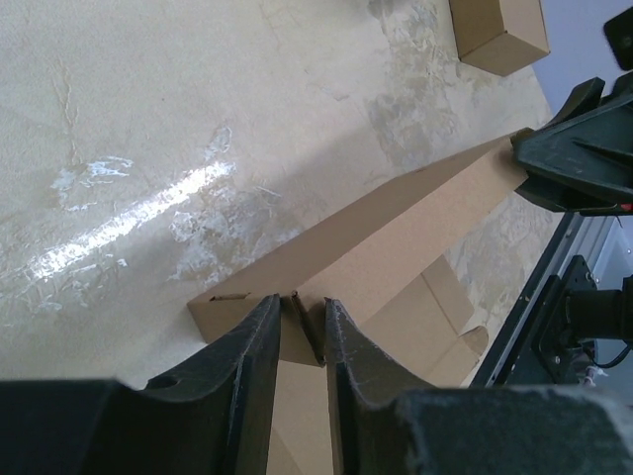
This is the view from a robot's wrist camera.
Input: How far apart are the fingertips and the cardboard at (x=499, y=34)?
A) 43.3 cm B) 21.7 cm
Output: A) 43.3 cm
